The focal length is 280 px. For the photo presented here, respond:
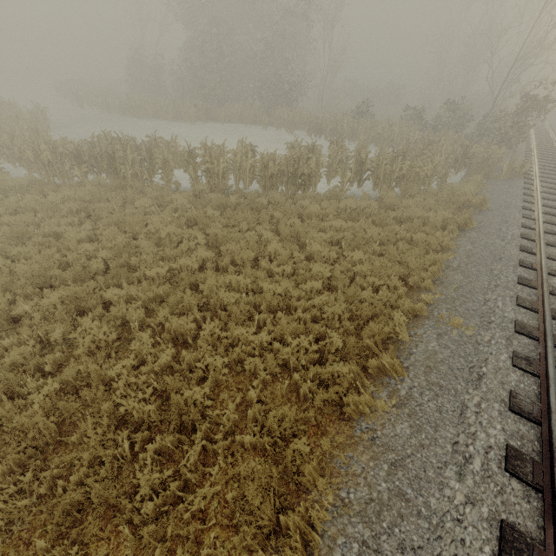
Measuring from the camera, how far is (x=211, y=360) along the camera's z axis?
16.4ft

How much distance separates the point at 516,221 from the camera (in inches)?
401

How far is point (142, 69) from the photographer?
112 ft

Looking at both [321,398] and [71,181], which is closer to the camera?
[321,398]

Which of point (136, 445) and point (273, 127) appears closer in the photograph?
point (136, 445)

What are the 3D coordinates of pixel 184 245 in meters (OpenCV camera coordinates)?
(-2.86, -1.00, 8.52)

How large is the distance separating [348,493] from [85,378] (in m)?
4.73

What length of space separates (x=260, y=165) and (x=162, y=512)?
1151 centimetres

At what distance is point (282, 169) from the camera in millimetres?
12938

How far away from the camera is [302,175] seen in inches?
503

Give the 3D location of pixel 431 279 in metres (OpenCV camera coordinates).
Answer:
(4.26, 0.04, 7.72)

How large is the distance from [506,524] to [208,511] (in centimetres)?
363

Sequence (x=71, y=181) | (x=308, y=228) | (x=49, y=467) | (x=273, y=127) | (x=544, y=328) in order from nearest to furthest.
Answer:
(x=49, y=467)
(x=544, y=328)
(x=308, y=228)
(x=71, y=181)
(x=273, y=127)

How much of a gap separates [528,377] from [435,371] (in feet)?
5.03

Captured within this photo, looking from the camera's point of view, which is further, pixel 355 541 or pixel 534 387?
pixel 534 387

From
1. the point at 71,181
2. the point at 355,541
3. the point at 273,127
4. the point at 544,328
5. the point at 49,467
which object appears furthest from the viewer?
the point at 273,127

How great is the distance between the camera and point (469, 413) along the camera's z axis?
441cm

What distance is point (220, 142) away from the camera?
21859 mm

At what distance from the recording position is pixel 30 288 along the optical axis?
22.1ft

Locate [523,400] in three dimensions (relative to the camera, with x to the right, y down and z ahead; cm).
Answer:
(394, 196, 446)

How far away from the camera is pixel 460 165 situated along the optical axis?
54.6ft
